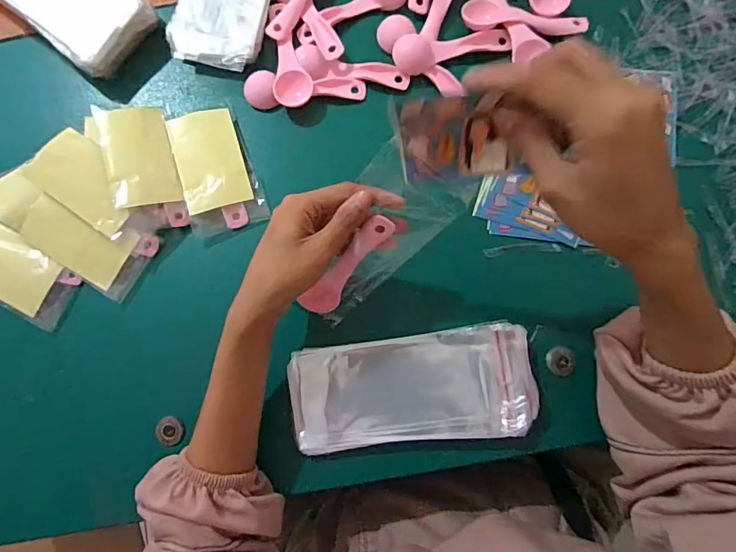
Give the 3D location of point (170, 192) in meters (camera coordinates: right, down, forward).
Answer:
(-0.180, -0.076, 0.412)

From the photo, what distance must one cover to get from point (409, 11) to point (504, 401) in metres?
0.367

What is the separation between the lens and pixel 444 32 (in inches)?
17.90

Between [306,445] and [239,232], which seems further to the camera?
[239,232]

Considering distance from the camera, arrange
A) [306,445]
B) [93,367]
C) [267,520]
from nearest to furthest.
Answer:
[267,520]
[306,445]
[93,367]

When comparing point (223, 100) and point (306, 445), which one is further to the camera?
point (223, 100)

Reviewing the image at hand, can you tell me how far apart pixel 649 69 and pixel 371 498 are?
49.2 cm

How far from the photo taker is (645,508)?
33.7cm

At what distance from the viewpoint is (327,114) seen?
446 mm

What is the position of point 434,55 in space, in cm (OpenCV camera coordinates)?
(6.0, -20.4, 44.3)

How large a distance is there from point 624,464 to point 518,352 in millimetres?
106

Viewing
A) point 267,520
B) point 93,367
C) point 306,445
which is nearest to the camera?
point 267,520

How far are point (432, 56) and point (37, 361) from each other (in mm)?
461

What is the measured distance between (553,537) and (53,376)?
17.68 inches

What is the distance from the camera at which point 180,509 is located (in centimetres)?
30.5

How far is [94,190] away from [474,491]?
0.459 metres

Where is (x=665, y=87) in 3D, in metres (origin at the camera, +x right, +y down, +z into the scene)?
(0.267, -0.169, 0.445)

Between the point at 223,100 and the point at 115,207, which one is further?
the point at 223,100

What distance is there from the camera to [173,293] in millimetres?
424

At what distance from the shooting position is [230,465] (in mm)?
330

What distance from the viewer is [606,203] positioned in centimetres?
23.8

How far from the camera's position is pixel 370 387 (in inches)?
15.03

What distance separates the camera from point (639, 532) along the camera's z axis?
32.9 centimetres
